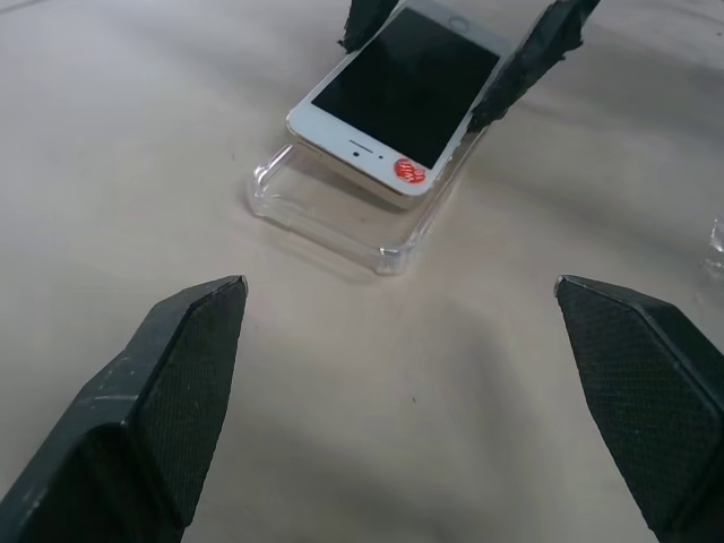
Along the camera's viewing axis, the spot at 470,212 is 16.5 cm out.
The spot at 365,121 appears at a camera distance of 16.0 cm.
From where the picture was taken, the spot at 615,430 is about 7.7 cm away.
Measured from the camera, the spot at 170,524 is 6.6 cm away.
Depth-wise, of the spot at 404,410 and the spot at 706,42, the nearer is the spot at 404,410.
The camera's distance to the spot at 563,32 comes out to 15.3 cm.
